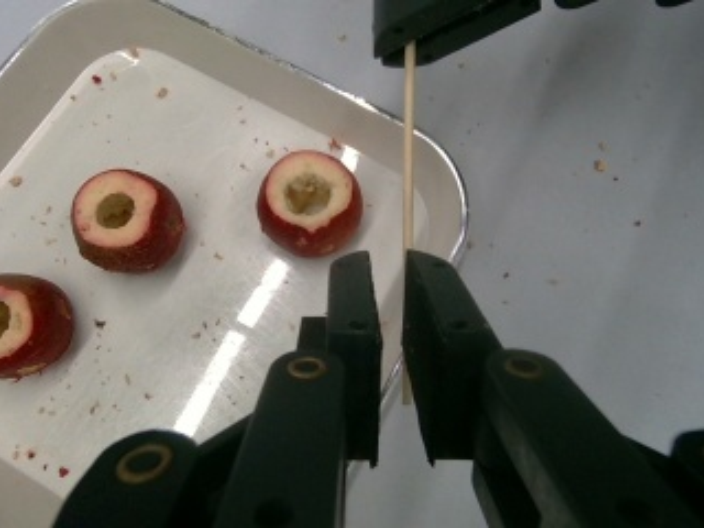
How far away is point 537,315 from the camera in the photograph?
0.153 metres

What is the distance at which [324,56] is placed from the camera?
173 millimetres

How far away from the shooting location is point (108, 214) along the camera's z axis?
135 millimetres

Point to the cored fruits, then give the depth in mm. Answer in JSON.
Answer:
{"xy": [311, 203], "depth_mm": 137}

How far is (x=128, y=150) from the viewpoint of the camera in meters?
0.157

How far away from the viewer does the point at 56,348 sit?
0.131 metres

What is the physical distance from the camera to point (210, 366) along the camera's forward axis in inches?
5.53

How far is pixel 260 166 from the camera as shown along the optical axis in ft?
0.517

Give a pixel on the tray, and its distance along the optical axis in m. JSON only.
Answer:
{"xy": [5, 122], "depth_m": 0.148}

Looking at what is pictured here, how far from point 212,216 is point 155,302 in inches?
1.26

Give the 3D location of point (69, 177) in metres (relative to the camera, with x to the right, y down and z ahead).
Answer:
(-0.093, -0.029, 0.153)

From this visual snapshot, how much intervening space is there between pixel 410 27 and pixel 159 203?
0.081 metres

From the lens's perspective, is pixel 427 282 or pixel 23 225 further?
pixel 23 225

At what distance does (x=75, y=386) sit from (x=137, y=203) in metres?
0.057

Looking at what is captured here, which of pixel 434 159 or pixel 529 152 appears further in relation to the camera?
pixel 529 152

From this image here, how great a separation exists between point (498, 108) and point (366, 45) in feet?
0.175

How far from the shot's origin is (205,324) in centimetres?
14.4

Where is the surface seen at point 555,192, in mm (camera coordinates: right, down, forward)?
(69, -24, 164)

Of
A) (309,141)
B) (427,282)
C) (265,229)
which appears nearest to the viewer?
(427,282)
